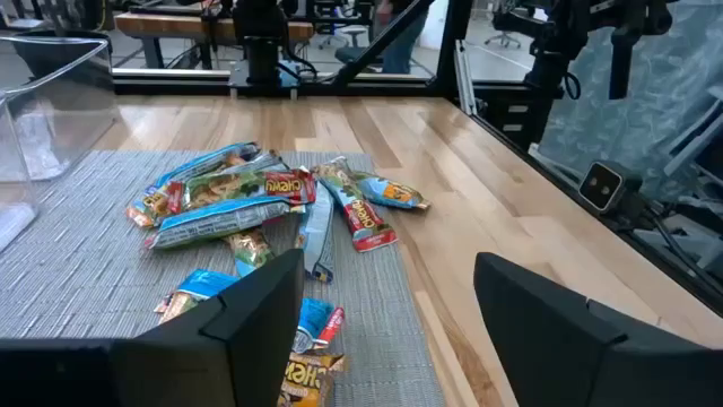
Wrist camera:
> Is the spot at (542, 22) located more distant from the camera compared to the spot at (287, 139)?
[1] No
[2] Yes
2
